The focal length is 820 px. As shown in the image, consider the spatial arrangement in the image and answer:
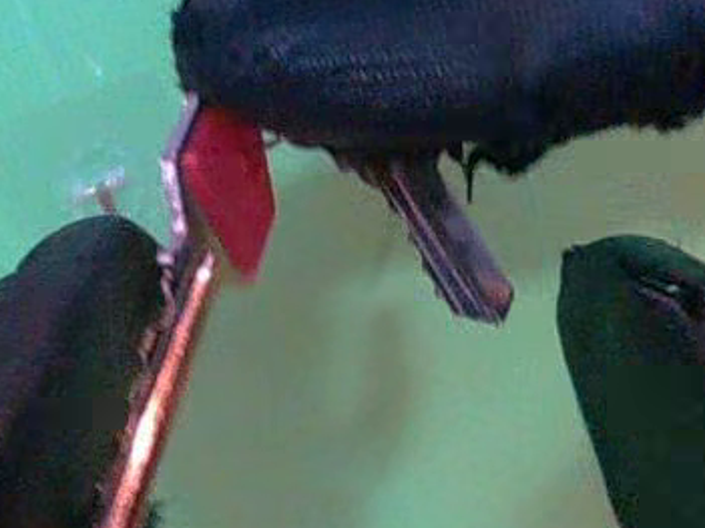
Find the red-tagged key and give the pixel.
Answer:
[434, 237]

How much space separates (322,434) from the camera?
0.278 m

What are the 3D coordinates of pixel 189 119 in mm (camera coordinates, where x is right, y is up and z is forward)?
(-17, 15, 82)

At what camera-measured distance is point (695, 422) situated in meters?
0.076

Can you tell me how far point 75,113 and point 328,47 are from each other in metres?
0.166

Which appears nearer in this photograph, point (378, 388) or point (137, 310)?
point (137, 310)

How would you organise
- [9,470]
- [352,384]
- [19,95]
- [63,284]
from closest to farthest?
[9,470] → [63,284] → [19,95] → [352,384]

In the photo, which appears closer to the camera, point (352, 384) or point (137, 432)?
point (137, 432)

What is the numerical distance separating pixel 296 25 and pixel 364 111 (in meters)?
0.010

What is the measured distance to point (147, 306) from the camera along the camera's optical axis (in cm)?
9.2

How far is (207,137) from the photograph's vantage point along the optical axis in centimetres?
8.3

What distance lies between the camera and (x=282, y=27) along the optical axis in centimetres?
7.6

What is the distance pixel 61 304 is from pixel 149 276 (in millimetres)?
16

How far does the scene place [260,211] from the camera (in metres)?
0.095

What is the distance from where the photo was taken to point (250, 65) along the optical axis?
0.077 meters

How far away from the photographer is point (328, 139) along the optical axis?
0.082 metres

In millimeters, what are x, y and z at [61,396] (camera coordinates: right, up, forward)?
(-25, -11, 70)

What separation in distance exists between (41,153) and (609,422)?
18.1 cm
